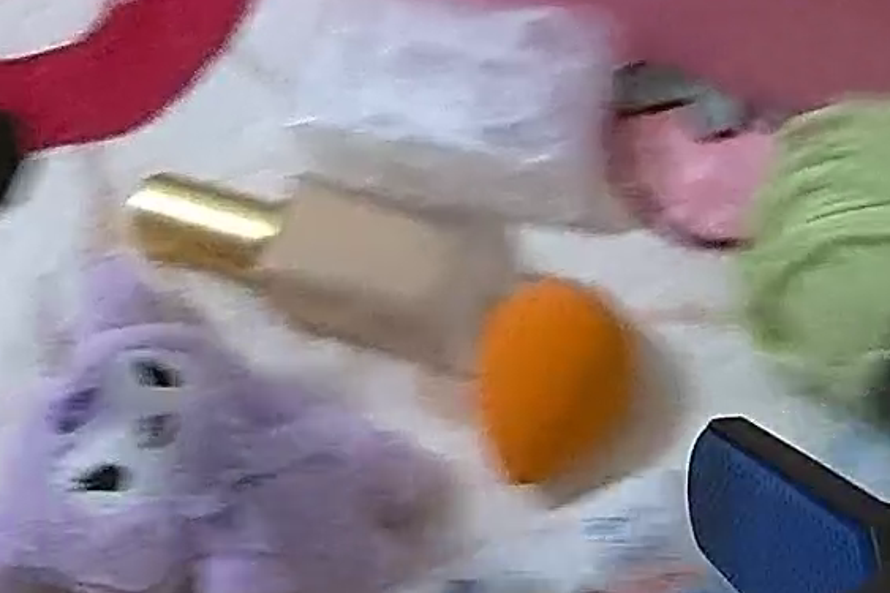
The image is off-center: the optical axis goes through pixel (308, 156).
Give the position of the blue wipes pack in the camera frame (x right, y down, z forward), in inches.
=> [2.3, 3.8, 9.6]
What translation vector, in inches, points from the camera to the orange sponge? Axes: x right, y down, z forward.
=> [2.2, 2.1, 10.7]
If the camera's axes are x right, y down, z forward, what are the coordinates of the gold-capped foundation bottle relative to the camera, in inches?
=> [0.1, 1.1, 12.0]
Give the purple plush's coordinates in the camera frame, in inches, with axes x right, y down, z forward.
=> [-1.4, 2.9, 10.3]
